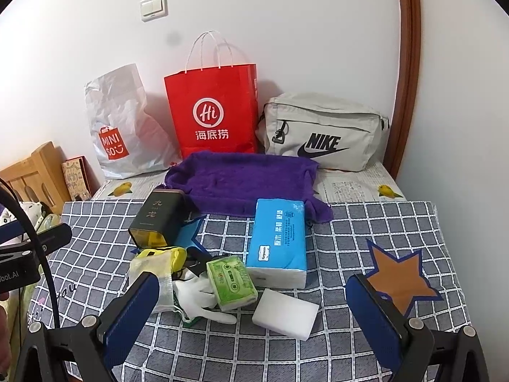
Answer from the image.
which one's actually smaller, the Miniso plastic bag at 130,143 or the green tissue packet at 234,290?
1: the green tissue packet
2: the Miniso plastic bag
1: the green tissue packet
In this image, would the white sponge at 285,315 be right or left of the Miniso plastic bag at 130,143?
1: left
2: right
2: right
For moving the grey Nike bag at 339,133 to the white sponge at 285,315, state the direction in the image: up or down.
1: down
2: up
1: down
